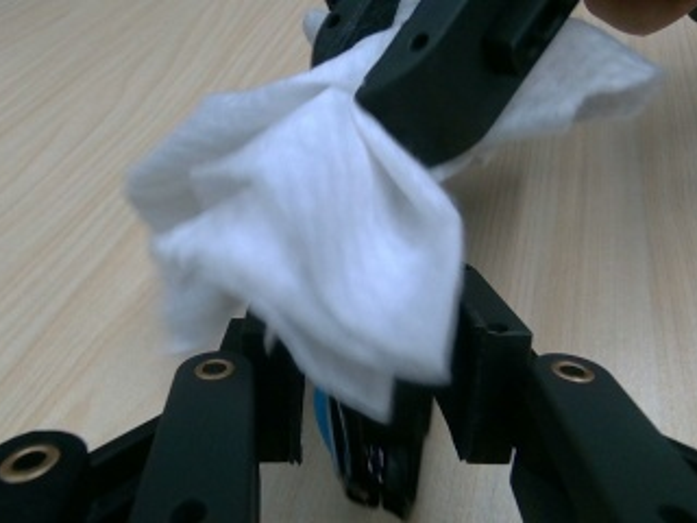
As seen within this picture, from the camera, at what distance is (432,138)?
76 millimetres

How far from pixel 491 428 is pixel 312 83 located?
6.3 cm

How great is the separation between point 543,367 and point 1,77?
1.140 ft

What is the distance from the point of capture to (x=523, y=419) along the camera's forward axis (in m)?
0.07

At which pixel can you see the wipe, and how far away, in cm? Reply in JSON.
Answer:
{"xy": [319, 249], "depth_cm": 6.4}

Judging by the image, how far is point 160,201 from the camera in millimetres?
107

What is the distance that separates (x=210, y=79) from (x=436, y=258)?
23.4 centimetres

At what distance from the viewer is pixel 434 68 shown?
0.07m

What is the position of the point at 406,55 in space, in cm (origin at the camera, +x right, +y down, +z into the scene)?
(0.8, -3.0, 6.9)

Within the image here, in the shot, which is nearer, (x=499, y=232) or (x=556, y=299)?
(x=556, y=299)

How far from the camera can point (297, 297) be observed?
2.57 inches

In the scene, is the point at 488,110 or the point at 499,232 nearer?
the point at 488,110

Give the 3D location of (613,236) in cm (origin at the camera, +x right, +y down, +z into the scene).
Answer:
(9.0, -0.9, 16.5)

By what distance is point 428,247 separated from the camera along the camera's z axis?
65 mm

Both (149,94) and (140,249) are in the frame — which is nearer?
(140,249)

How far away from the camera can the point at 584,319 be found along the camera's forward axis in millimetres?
145

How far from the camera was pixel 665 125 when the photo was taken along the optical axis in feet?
0.67

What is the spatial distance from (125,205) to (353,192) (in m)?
0.16
